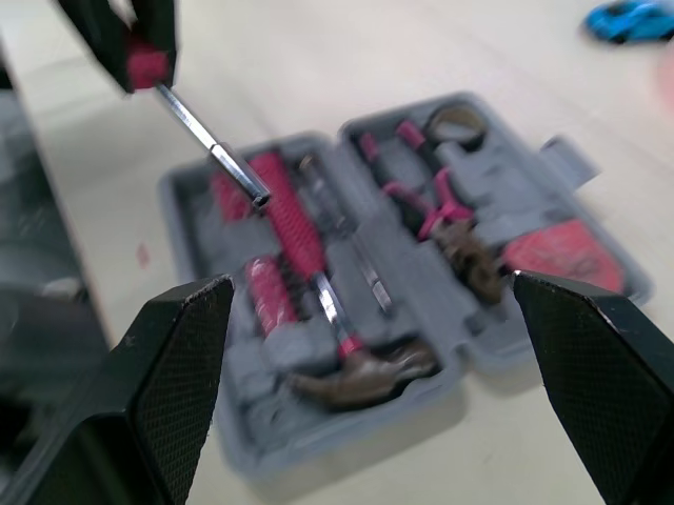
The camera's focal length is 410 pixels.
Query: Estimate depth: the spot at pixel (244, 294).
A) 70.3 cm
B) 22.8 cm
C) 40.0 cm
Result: B)
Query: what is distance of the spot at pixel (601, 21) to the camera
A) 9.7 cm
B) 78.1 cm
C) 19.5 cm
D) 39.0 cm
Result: D)
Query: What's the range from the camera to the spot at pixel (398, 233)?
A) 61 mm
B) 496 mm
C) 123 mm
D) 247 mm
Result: D)
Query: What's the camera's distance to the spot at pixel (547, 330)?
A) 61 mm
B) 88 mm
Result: B)
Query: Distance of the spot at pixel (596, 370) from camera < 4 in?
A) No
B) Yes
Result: B)
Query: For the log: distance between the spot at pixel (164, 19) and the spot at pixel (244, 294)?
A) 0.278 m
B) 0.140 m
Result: B)
